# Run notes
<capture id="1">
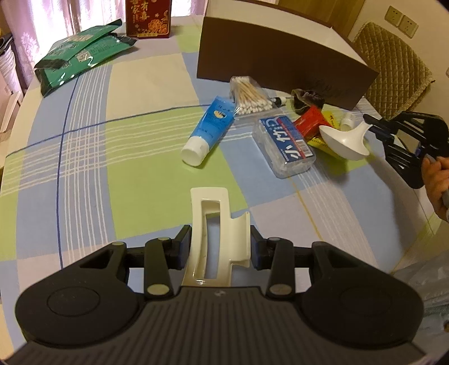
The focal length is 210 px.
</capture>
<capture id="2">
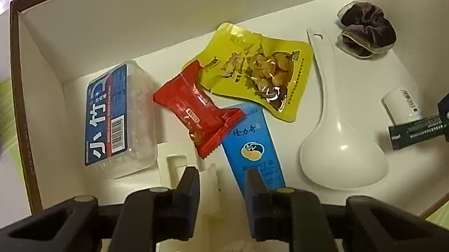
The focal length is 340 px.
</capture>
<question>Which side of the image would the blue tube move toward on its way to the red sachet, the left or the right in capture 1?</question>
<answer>right</answer>
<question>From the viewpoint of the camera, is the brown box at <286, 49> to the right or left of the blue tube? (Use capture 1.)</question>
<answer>right</answer>
